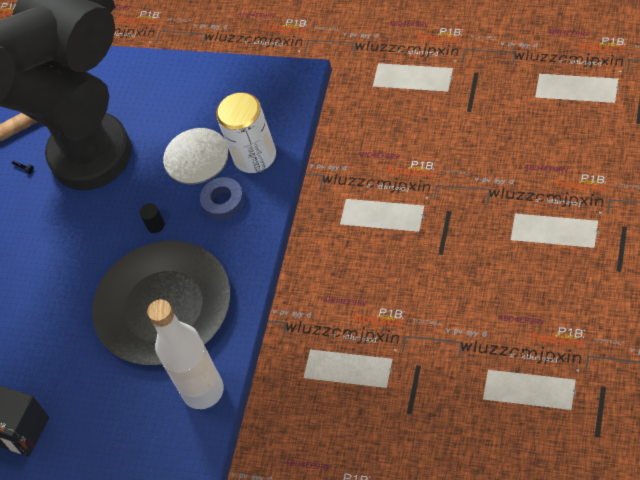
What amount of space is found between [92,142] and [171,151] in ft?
0.410

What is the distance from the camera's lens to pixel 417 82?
3402 millimetres

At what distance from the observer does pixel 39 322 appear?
2.225 metres

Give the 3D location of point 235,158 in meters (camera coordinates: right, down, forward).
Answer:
(-0.125, -0.121, 2.273)

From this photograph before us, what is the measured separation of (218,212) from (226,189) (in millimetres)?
46

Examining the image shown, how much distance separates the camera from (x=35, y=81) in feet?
6.955

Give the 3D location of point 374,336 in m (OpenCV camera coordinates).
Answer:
(0.110, 0.195, 3.090)

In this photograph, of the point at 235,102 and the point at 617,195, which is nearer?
the point at 235,102

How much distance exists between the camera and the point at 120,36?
3.624 m

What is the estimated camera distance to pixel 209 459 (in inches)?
81.27

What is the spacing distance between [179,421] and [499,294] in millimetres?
1142

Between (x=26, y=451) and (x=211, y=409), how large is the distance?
0.260 metres

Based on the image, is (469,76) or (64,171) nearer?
(64,171)

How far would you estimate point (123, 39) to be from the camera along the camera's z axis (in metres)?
3.618

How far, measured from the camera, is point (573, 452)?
113.70 inches

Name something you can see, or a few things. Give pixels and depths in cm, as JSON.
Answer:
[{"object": "can", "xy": [246, 132], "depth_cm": 220.6}]

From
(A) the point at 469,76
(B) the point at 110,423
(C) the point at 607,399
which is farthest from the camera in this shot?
(A) the point at 469,76

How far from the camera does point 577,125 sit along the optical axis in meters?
3.269
